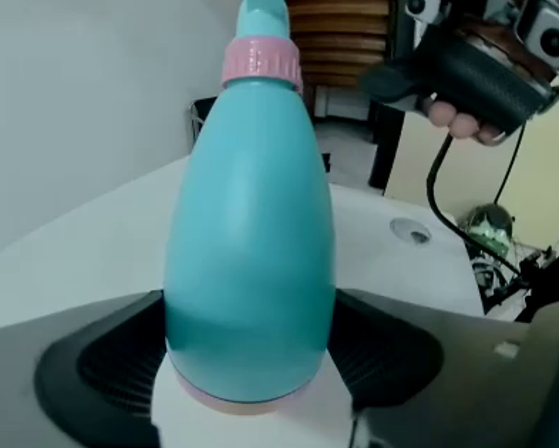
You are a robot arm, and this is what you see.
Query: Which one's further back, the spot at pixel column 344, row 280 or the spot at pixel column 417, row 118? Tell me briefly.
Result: The spot at pixel column 417, row 118, it's more distant.
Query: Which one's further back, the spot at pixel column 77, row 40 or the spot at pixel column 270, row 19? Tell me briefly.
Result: The spot at pixel column 77, row 40, it's more distant.
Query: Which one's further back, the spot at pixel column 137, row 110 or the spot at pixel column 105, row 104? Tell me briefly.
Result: The spot at pixel column 137, row 110, it's more distant.
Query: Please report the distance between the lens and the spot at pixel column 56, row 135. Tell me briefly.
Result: Roughly 21.7 in from the viewpoint.
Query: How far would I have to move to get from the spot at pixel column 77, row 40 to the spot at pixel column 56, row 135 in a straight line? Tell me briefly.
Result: roughly 16.7 in
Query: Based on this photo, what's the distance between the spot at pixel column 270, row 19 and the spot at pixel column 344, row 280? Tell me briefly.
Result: Best guess: 9.2 in.
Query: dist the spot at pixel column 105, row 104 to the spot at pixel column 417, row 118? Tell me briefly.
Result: It comes to 73.5 in.
